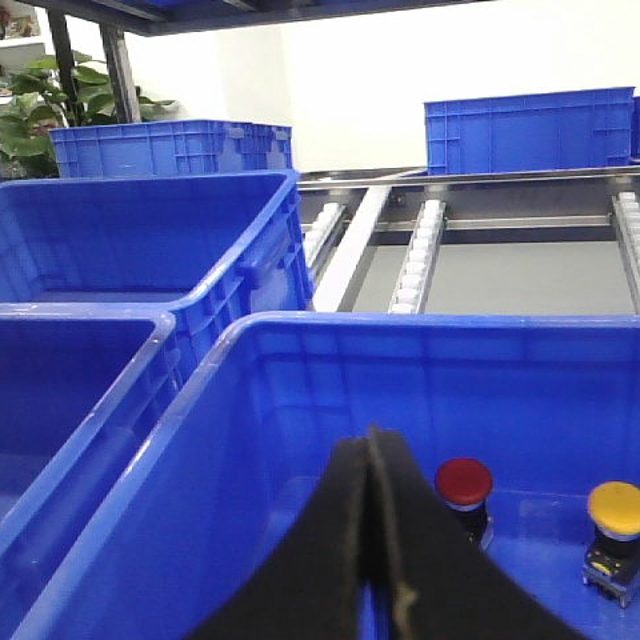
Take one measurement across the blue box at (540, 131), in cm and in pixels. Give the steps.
True span ≈ 42.6 cm
Endpoints: (427, 139), (631, 125)
Apparent span = √((631 − 427)² + (139 − 125)²) = 204 px
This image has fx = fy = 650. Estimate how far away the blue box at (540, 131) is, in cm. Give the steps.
Depth = focal length × true span / apparent span = 650 × 42.6 / 204 = 135.7 cm
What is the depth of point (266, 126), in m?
1.899
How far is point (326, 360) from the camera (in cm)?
49.4
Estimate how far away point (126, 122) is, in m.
2.130
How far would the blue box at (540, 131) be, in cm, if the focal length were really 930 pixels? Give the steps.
Depth = focal length × true span / apparent span = 930 × 42.6 / 204 = 194.2 cm
